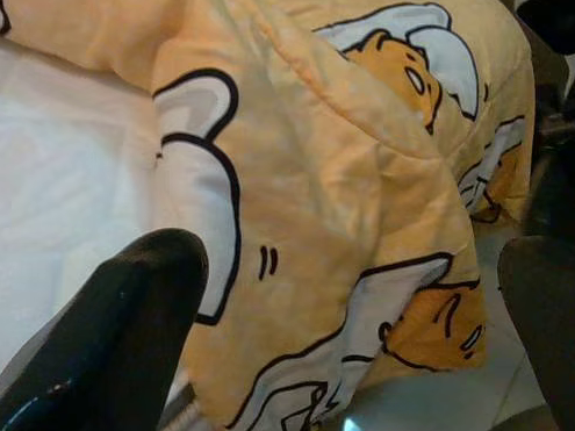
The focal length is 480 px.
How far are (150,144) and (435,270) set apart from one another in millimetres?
268

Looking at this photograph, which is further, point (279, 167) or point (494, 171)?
point (494, 171)

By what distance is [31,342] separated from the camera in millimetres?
68

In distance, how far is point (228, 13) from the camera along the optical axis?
1.010 ft

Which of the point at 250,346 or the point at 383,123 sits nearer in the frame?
the point at 250,346

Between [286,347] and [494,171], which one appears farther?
[494,171]

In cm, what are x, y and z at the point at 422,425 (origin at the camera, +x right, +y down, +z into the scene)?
(23.8, 37.1, 82.1)

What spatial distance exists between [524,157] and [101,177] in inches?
26.37

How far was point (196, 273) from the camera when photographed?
99 mm

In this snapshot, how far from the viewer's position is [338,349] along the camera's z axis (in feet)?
1.219

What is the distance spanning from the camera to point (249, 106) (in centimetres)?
30.1

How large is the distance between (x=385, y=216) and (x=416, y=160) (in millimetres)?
55

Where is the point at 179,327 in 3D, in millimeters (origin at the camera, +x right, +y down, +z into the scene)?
(-21, 21, 91)

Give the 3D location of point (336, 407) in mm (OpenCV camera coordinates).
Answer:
(42, 166, 406)

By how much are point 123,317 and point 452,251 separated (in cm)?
40.3

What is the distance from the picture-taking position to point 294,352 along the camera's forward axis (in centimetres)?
33.1

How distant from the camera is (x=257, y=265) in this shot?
0.975ft

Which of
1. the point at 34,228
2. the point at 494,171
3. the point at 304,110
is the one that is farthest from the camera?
the point at 494,171

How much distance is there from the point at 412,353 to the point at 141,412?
438mm

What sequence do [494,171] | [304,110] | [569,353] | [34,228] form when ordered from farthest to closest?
1. [494,171]
2. [304,110]
3. [34,228]
4. [569,353]

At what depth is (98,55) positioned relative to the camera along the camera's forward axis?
342 millimetres

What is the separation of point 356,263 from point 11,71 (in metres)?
0.301

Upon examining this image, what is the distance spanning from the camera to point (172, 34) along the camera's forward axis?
0.309m
